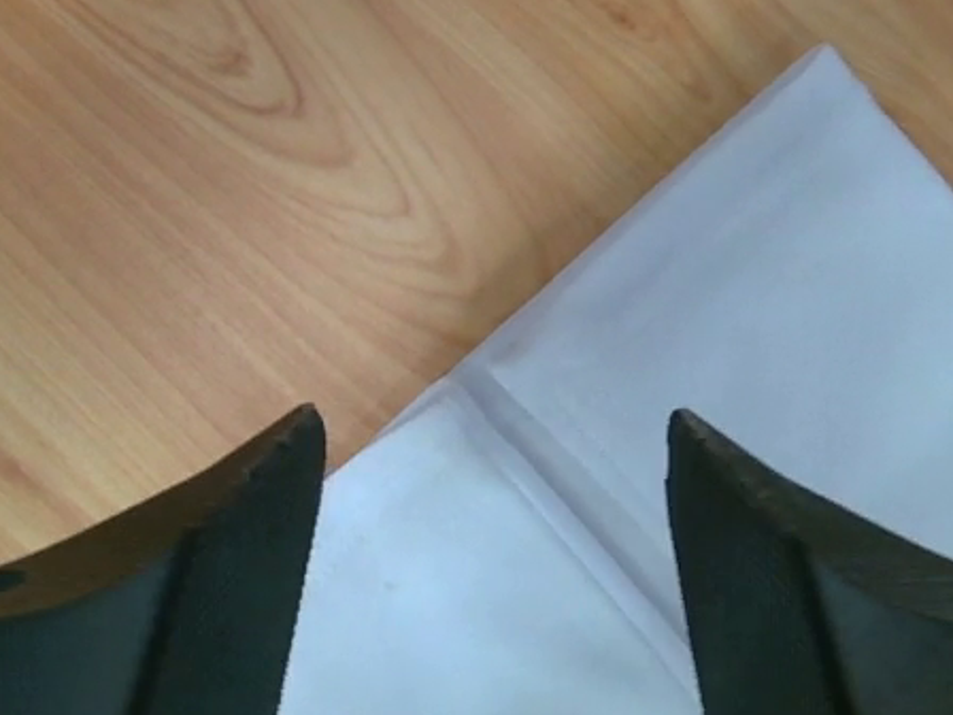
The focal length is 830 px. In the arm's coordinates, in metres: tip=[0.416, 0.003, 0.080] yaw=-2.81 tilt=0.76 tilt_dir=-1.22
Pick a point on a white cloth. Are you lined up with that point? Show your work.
White cloth: at (805, 292)
Where the gripper would land if lowered vertically: (498, 381)
Gap right in the picture ~ 0.076 m
Gap up in the picture ~ 0.024 m
Picture right, in the arm's axes = (cos(yaw), sin(yaw)) = (cos(-2.81), sin(-2.81)) = (-0.946, -0.326)
Picture up, in the arm's axes = (-sin(yaw), cos(yaw)) = (0.326, -0.946)
Move = gap right * picture right + gap up * picture up = 0.076 * (-0.946, -0.326) + 0.024 * (0.326, -0.946) = (-0.064, -0.047) m
Goal = tip + move = (0.416, 0.003) + (-0.064, -0.047) = (0.352, -0.044) m
Length of the move = sqrt((-0.064)**2 + (-0.047)**2) = 0.079 m
Lined up (within 0.02 m)? 0.079 >= 0.02, so no
